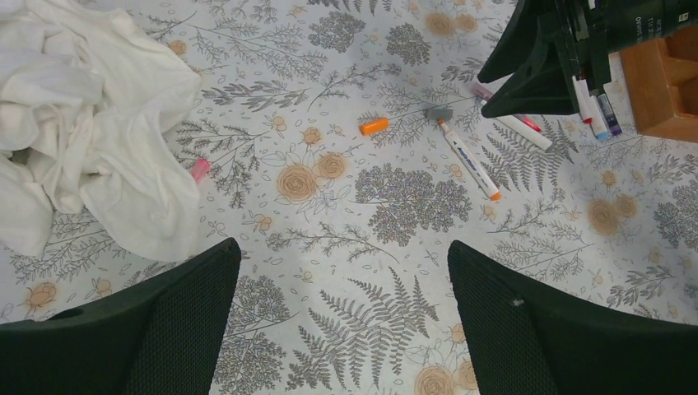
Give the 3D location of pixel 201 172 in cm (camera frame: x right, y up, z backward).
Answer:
(-14.3, 2.8, -33.7)

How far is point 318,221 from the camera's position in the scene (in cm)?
35.3

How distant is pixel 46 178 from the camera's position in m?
0.284

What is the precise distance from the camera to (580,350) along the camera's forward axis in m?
0.066

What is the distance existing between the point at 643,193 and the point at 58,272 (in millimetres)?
643

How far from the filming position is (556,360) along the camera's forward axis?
0.240ft

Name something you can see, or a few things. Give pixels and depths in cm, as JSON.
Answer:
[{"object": "crumpled white cloth", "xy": [90, 124], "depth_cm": 27.8}, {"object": "small pink cap", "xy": [200, 169], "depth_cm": 33.6}]

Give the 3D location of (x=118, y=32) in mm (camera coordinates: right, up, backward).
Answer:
(-230, 168, -347)

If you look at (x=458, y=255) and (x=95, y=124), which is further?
(x=95, y=124)

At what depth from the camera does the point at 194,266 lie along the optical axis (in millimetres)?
110

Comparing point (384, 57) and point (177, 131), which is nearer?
point (177, 131)

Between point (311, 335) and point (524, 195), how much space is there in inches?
11.21

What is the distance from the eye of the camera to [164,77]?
35.4 cm

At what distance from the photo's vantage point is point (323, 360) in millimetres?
318

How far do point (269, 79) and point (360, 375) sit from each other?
315 millimetres

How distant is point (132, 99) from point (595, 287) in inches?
20.79

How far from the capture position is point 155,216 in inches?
11.95

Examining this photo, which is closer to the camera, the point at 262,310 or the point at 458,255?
the point at 458,255
